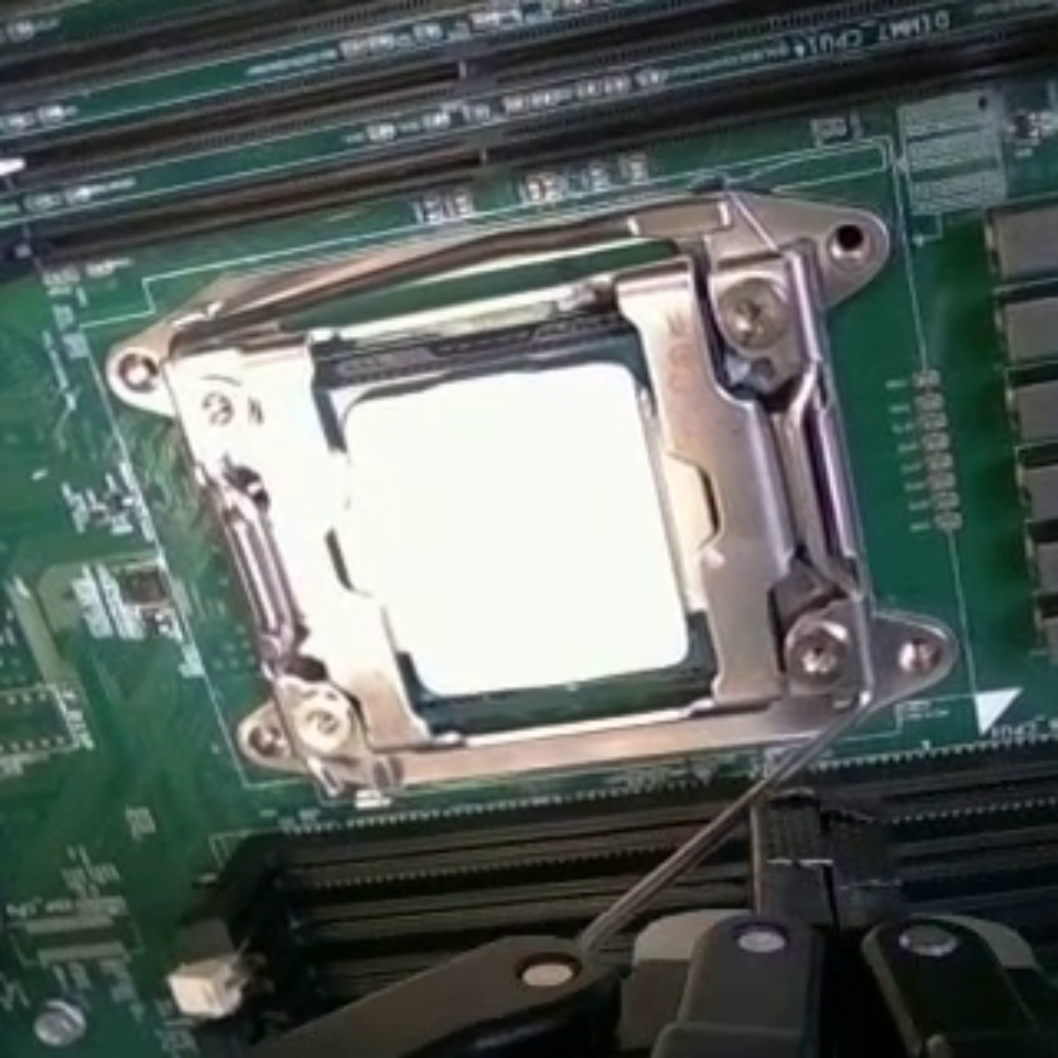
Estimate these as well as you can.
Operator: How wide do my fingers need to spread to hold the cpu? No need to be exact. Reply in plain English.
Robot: 0.04 metres, roughly.
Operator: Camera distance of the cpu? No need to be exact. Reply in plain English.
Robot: Its depth is about 0.17 metres.
